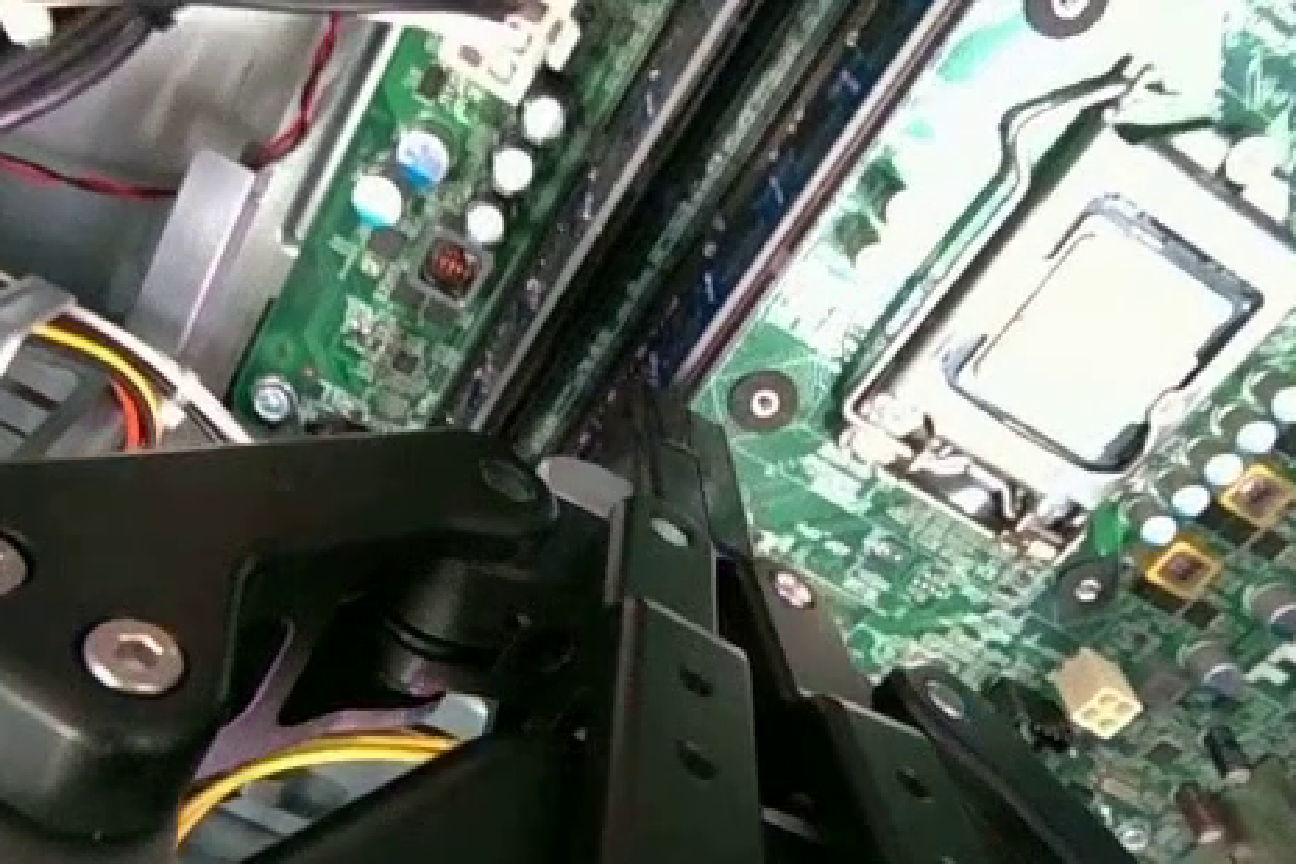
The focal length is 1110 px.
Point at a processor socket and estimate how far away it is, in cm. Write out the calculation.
Pixel: (1093, 341)
Opposite edges: (947, 506), (1198, 174)
Size in pixels = √((1198 − 947)² + (506 − 174)²) = 416 px
True size ≈ 6.5 cm
Depth = focal length × true size / size in pixels = 1110 × 6.5 / 416 = 17.3 cm
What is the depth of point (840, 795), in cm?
9.4
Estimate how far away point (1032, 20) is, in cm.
15.8
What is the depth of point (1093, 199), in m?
0.168
